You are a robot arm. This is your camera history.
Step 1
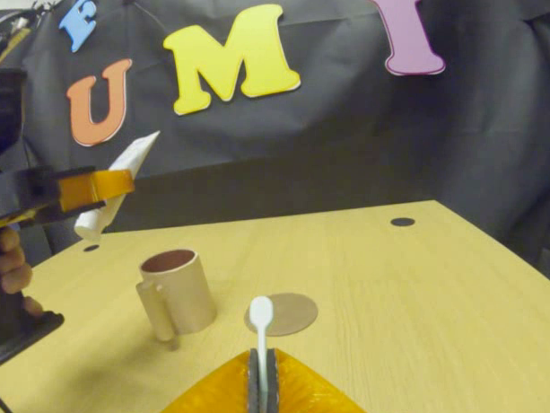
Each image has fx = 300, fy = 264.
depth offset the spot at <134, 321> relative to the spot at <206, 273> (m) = -0.146
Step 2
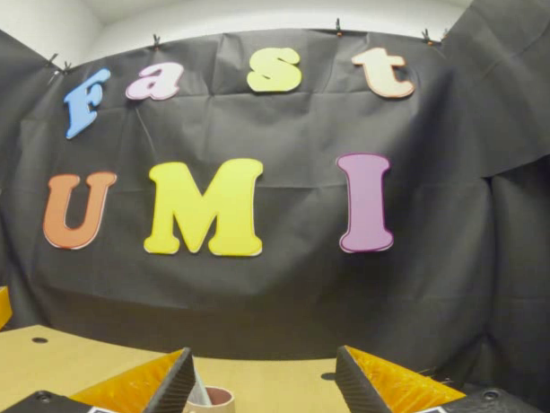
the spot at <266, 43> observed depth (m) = 1.018
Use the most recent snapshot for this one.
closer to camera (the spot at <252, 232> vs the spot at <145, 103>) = spot at <252, 232>
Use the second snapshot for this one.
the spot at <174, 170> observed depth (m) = 0.866
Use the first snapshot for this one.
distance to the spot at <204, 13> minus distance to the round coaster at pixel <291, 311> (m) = 0.325
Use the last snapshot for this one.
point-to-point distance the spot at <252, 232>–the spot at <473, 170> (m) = 0.730
